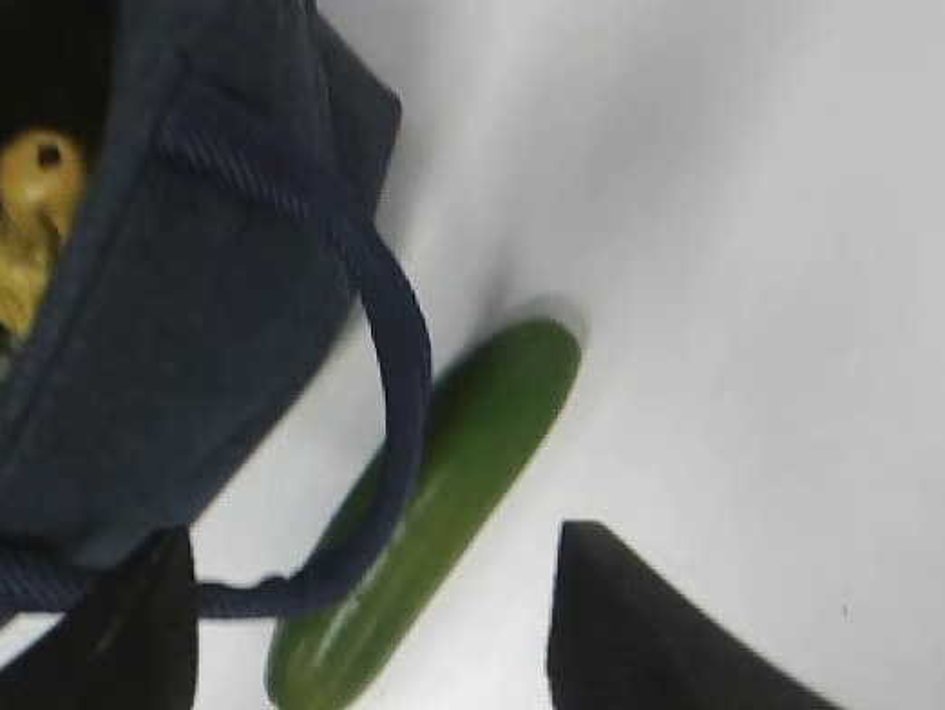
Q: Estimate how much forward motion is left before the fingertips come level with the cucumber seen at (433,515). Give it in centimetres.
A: 17.0 cm
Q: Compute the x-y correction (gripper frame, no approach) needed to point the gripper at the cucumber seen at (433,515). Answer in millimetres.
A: right 25 mm and down 94 mm
